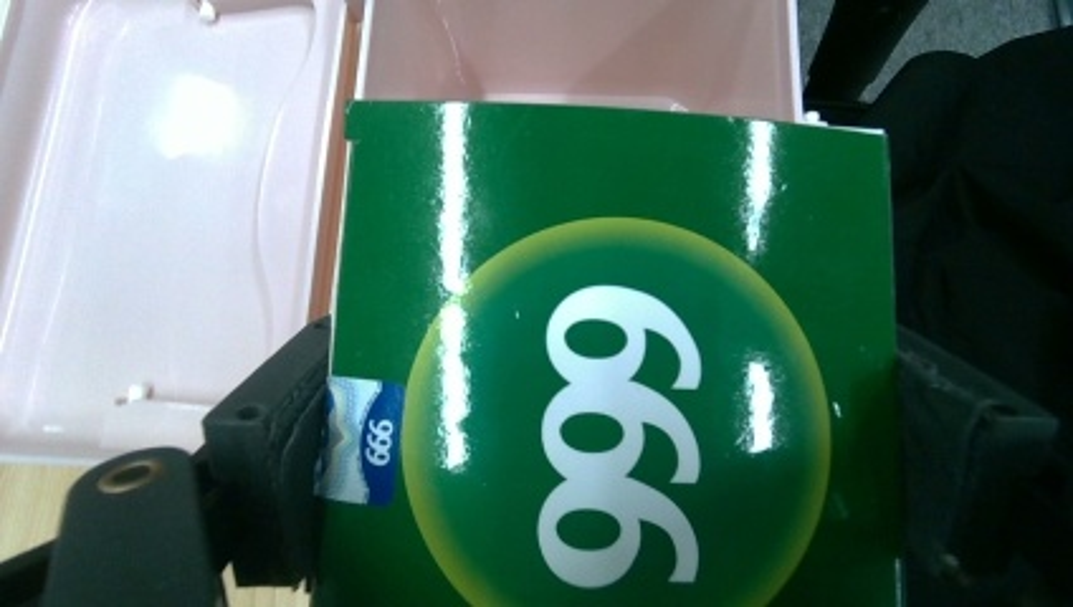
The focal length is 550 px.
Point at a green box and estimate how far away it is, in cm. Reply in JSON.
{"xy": [616, 297], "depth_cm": 7.5}
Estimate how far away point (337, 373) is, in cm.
7.5
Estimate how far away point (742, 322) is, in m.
0.075
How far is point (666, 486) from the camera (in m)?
0.073
